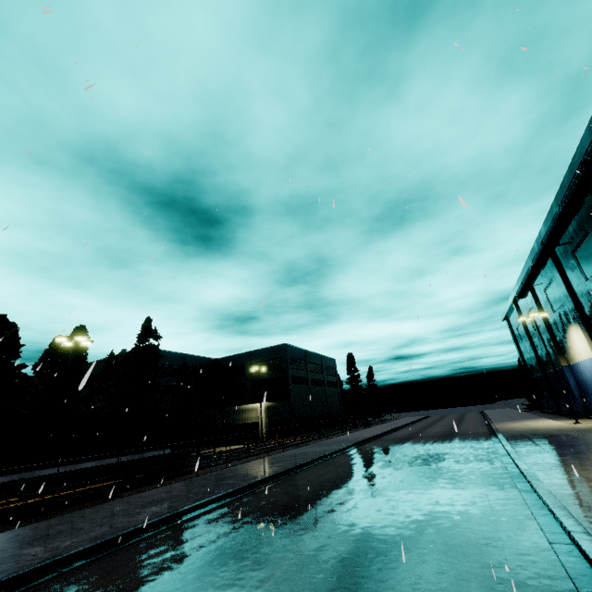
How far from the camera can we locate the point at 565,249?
974 inches

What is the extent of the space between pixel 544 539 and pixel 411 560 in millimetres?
3032

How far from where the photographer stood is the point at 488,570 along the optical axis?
556 centimetres

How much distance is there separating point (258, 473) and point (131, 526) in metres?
8.64

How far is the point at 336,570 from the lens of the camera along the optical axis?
6.14m

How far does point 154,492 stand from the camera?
48.3 feet

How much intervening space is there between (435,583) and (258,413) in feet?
130

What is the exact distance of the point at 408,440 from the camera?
27359mm

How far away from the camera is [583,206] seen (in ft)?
67.4

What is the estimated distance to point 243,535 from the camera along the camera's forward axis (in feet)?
28.2

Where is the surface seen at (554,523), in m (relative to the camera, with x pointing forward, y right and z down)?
(7.06, 6.17, 5.42)

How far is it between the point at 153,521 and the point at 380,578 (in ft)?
26.1

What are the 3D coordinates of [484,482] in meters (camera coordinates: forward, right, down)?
(11.34, 7.21, 7.14)

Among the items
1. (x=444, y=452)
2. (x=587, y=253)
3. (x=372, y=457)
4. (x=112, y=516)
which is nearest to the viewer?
(x=112, y=516)

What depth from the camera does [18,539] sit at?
9500 mm

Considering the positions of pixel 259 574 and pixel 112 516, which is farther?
pixel 112 516

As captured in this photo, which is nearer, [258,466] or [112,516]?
[112,516]

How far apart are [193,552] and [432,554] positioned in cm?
591

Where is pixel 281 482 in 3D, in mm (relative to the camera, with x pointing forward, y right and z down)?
(15250, -739, 9603)

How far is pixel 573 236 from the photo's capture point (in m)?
23.0

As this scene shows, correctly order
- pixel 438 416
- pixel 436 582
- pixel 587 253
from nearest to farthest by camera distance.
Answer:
pixel 436 582 < pixel 587 253 < pixel 438 416

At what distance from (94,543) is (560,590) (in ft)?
35.4

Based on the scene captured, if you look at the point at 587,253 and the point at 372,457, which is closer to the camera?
the point at 372,457
